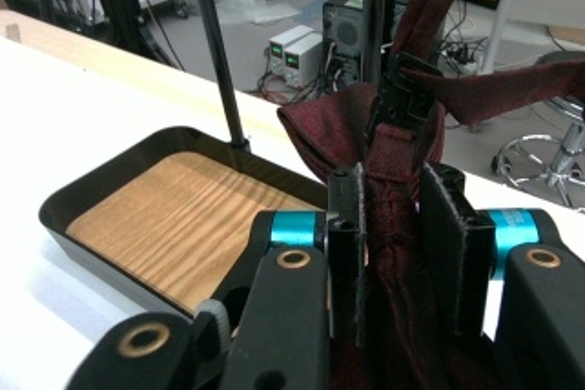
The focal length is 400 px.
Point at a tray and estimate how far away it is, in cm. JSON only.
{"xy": [148, 221], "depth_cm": 22.5}
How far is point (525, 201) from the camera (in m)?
0.293
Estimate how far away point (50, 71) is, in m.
0.366
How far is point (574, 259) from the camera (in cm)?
6.8
